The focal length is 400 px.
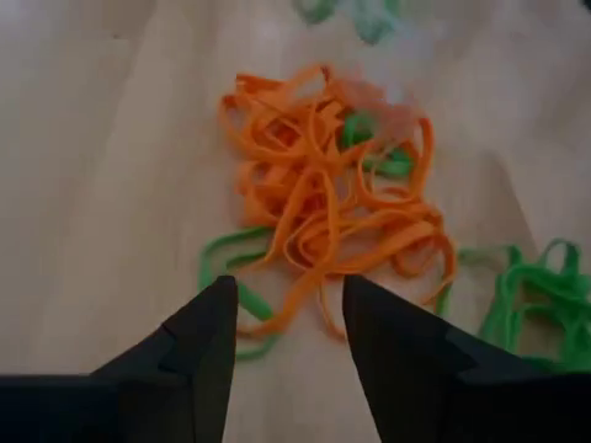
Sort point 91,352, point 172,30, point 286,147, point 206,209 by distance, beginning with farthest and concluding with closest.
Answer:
point 172,30 → point 286,147 → point 206,209 → point 91,352

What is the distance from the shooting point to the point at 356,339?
0.316ft

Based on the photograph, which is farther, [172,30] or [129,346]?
[172,30]

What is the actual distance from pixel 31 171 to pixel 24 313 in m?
0.067

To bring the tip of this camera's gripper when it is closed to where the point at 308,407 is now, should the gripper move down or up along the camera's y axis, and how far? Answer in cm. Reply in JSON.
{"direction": "down", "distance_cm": 4.6}

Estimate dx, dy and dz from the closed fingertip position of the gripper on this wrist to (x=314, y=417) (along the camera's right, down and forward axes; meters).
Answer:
(0.007, 0.048, 0.029)

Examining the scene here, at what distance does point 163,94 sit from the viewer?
0.213m

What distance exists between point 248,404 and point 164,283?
55 millimetres

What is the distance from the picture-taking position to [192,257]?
6.38 inches

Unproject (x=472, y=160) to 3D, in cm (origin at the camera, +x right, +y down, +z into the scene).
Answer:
(10.2, -3.5, 24.1)

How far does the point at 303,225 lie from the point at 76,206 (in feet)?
0.322

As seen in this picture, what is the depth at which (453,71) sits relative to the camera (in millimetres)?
293

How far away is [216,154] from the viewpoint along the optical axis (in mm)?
197

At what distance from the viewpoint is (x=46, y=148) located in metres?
0.175

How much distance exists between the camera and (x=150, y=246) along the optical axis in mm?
160

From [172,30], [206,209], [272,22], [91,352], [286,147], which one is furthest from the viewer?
[272,22]

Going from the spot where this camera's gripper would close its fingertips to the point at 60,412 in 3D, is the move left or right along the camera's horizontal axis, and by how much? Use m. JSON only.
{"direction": "left", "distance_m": 0.021}

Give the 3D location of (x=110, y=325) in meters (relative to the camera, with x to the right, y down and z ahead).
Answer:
(-0.067, 0.038, 0.139)

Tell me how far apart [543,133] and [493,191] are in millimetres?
79

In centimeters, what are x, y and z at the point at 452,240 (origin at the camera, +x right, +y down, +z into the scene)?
(7.5, 0.9, 20.0)

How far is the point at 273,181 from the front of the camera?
18.5 centimetres

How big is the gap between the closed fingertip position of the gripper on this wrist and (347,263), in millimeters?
68

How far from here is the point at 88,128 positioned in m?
0.187

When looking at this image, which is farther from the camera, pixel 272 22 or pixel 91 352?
pixel 272 22

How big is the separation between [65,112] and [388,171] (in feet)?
0.551

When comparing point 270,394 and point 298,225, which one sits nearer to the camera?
point 270,394

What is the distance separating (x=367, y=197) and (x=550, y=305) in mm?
95
